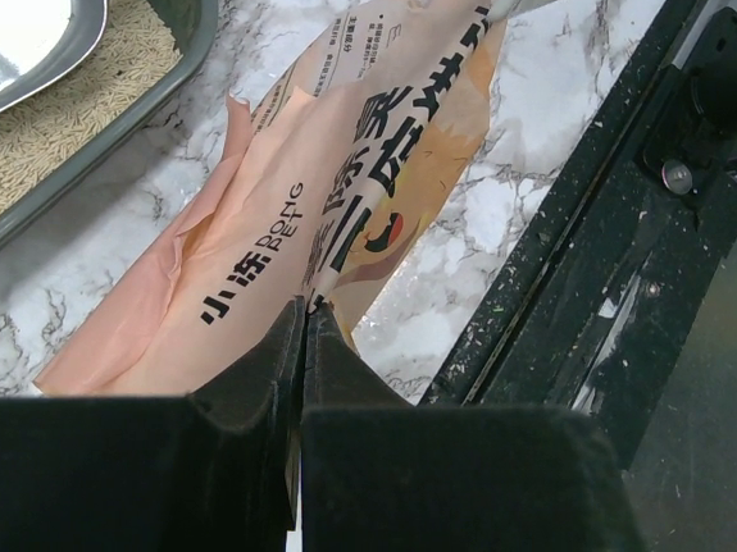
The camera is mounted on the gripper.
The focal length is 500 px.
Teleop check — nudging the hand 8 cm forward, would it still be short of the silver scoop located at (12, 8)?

Yes

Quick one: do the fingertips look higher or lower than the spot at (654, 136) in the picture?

Lower

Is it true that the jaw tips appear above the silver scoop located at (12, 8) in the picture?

No

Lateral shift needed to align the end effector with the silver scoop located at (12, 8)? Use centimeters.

16.2 cm left

